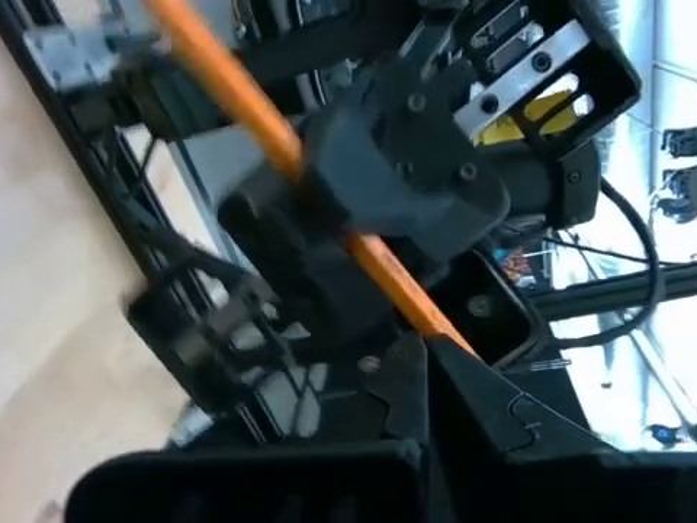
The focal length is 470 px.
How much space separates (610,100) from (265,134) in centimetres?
12.5

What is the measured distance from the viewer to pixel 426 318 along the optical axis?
13.9 cm

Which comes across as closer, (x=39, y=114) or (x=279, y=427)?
(x=39, y=114)

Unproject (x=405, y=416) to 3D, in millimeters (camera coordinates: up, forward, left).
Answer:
(-22, 67, -8)

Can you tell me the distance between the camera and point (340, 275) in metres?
0.160

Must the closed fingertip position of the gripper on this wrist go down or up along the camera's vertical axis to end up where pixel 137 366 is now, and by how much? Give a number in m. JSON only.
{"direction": "down", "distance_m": 0.100}

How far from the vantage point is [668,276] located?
538mm

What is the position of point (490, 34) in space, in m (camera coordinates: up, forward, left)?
(0.081, 0.164, -0.050)

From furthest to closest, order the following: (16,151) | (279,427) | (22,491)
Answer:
(279,427) → (16,151) → (22,491)

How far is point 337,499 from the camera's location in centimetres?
3.7

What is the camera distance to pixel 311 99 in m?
0.950

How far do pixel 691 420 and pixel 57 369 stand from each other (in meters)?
3.324

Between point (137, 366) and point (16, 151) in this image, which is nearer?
point (16, 151)

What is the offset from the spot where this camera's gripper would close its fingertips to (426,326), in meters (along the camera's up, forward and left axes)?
(0.001, 0.031, -0.005)

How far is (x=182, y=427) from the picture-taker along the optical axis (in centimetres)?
59.7

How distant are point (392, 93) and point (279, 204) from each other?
5.0 cm

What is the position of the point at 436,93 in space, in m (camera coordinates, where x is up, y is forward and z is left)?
(0.053, 0.149, -0.028)

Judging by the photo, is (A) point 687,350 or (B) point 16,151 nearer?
(B) point 16,151

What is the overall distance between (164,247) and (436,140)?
0.500 meters

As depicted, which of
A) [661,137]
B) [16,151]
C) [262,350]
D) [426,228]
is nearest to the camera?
[426,228]

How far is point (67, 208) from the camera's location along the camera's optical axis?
50.0 centimetres

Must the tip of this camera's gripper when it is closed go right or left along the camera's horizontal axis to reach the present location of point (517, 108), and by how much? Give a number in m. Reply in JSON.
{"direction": "right", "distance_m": 0.043}

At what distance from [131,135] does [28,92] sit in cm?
12.0

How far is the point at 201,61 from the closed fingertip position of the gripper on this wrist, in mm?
90

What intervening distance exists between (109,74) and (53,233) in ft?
0.581

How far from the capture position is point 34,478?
411 millimetres

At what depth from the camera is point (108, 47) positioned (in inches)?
22.52
